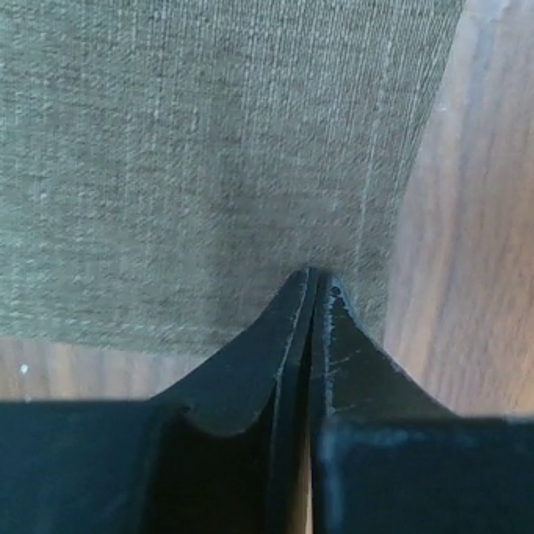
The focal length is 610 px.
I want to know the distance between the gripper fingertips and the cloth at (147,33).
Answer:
69 mm
